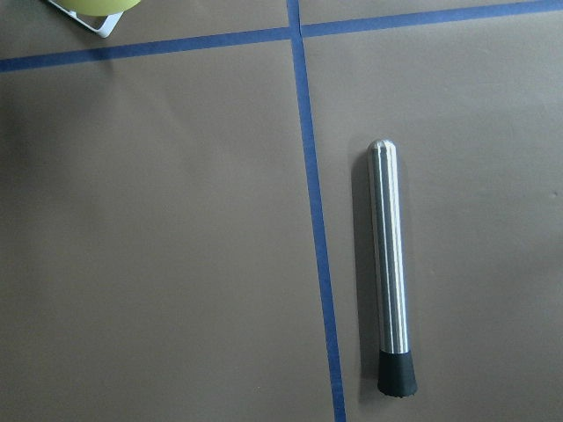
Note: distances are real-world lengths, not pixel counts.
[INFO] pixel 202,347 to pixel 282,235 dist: 11.8 cm.
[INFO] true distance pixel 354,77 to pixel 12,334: 35.7 cm.
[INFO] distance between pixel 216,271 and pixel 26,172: 17.4 cm.
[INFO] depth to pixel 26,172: 33.3 cm.
